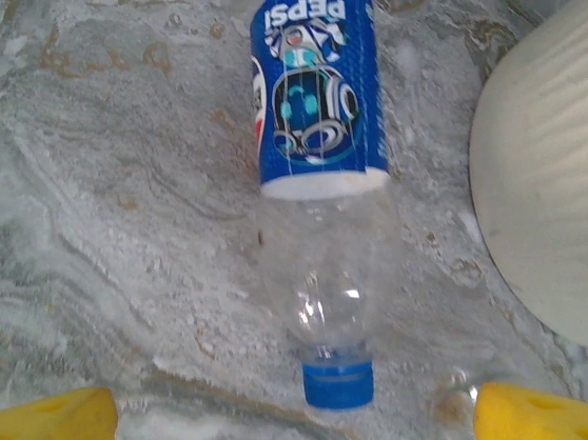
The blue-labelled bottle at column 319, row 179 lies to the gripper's right.
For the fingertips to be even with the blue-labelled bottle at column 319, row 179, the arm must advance 88 mm.
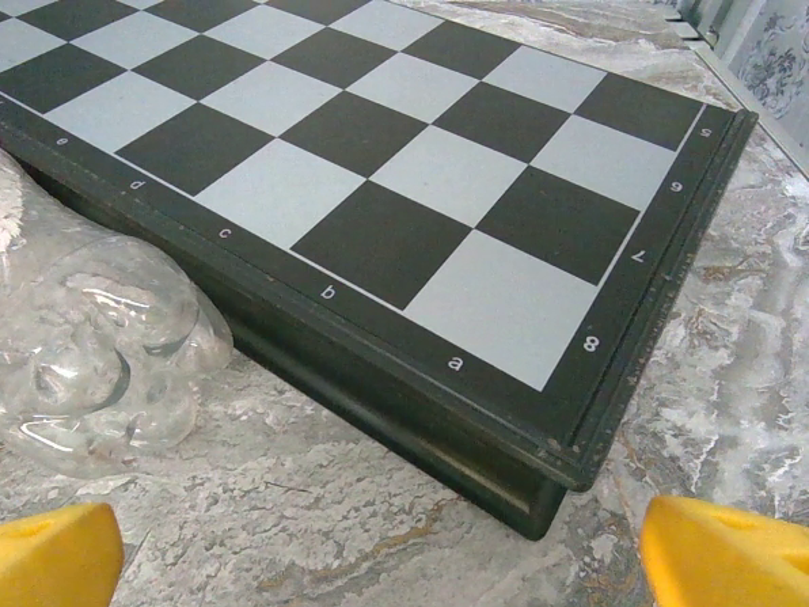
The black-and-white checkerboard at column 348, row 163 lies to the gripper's left.
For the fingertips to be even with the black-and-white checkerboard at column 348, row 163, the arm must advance 117 mm.
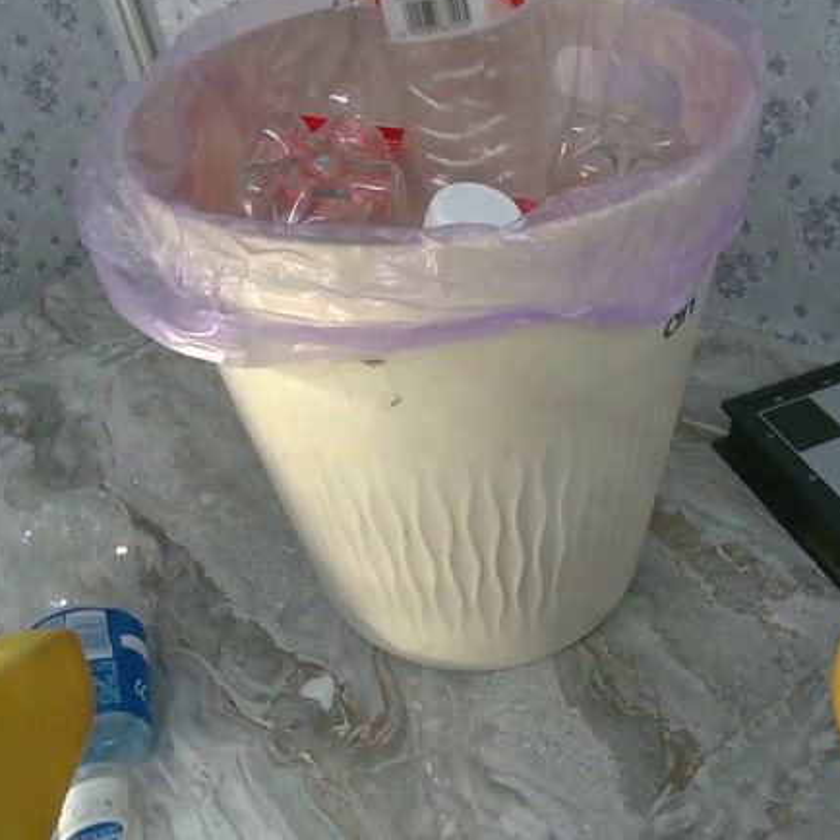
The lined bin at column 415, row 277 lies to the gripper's left.
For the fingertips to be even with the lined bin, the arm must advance 140 mm.
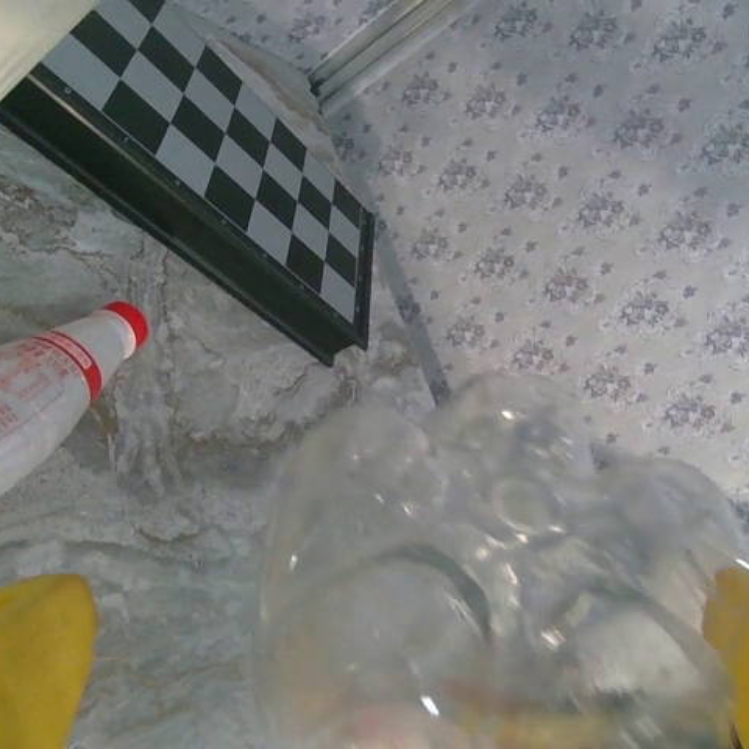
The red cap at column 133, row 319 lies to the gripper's left.
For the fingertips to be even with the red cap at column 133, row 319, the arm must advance 257 mm.
